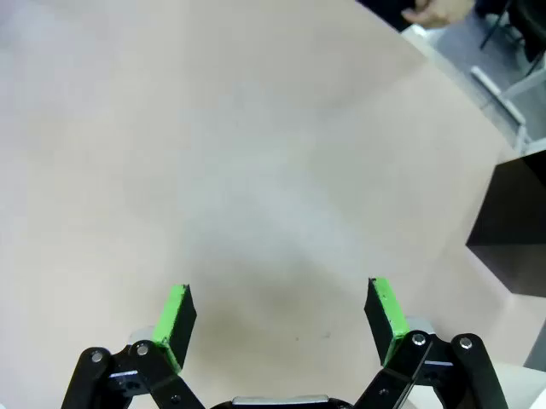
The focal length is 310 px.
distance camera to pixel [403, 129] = 28.5 cm
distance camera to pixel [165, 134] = 25.0 cm
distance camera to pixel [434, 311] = 27.3 cm
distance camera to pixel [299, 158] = 26.5 cm
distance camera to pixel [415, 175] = 28.2 cm
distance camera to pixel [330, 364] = 25.3 cm
